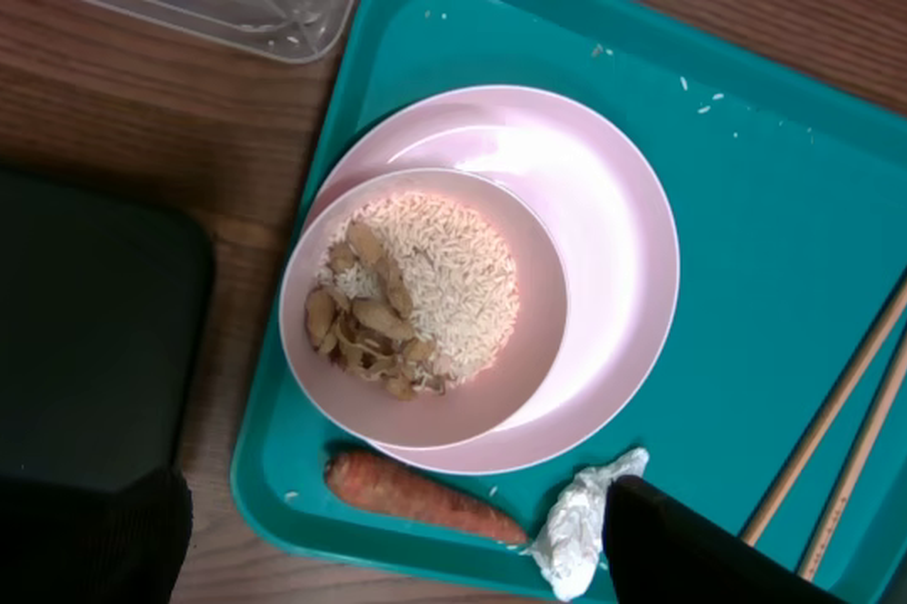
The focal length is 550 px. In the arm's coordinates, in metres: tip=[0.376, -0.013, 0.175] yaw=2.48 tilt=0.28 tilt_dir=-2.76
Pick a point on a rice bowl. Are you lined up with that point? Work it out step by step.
Rice bowl: at (424, 311)
Spot straight below the gripper: (349, 307)
Gap right in the image ≈ 0.034 m
Gap up in the image ≈ -0.003 m
Image right, in the arm's axes = (cos(yaw), sin(yaw)) = (cos(2.48), sin(2.48)) = (-0.789, 0.614)
Image up, in the arm's axes = (-sin(yaw), cos(yaw)) = (-0.614, -0.789)
Move = gap right * image right + gap up * image up = 0.034 * (-0.789, 0.614) + (-0.003) * (-0.614, -0.789) = (-0.025, 0.023) m
New position = tip + move = (0.376, -0.013) + (-0.025, 0.023) = (0.351, 0.010) m
Distance to move = sqrt((-0.025)^2 + 0.023^2) = 0.034 m
Lined up (within 0.02 m)? 0.034 >= 0.02, so no
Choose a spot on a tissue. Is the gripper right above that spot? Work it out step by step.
Tissue: at (583, 524)
Spot straight below the gripper: (349, 307)
Gap right in the image ≈ 0.128 m
Gap up in the image ≈ -0.127 m
Image right, in the arm's axes = (cos(yaw), sin(yaw)) = (cos(2.48), sin(2.48)) = (-0.789, 0.614)
Image up, in the arm's axes = (-sin(yaw), cos(yaw)) = (-0.614, -0.789)
Move = gap right * image right + gap up * image up = 0.128 * (-0.789, 0.614) + (-0.127) * (-0.614, -0.789) = (-0.023, 0.179) m
New position = tip + move = (0.376, -0.013) + (-0.023, 0.179) = (0.353, 0.166) m
Distance to move = sqrt((-0.023)^2 + 0.179^2) = 0.180 m
Lined up (within 0.02 m)? 0.180 >= 0.02, so no
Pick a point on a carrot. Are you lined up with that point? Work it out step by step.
Carrot: at (415, 500)
Spot straight below the gripper: (349, 307)
Gap right in the image ≈ 0.033 m
Gap up in the image ≈ -0.103 m
Image right, in the arm's axes = (cos(yaw), sin(yaw)) = (cos(2.48), sin(2.48)) = (-0.789, 0.614)
Image up, in the arm's axes = (-sin(yaw), cos(yaw)) = (-0.614, -0.789)
Move = gap right * image right + gap up * image up = 0.033 * (-0.789, 0.614) + (-0.103) * (-0.614, -0.789) = (0.037, 0.102) m
New position = tip + move = (0.376, -0.013) + (0.037, 0.102) = (0.413, 0.089) m
Distance to move = sqrt(0.037^2 + 0.102^2) = 0.109 m
Lined up (within 0.02 m)? 0.109 >= 0.02, so no
